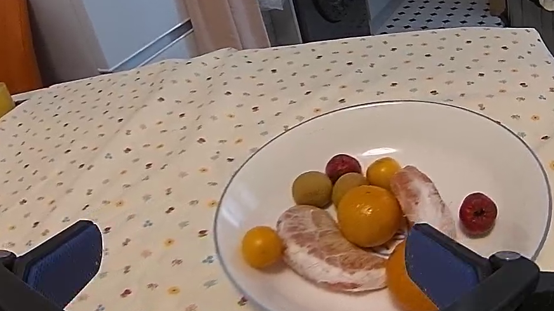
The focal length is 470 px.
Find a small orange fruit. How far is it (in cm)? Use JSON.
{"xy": [260, 244], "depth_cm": 26.5}
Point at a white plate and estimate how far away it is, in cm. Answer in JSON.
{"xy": [458, 147], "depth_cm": 31.4}
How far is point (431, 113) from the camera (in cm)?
33.4
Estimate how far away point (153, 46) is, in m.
1.27
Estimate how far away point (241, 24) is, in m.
1.44
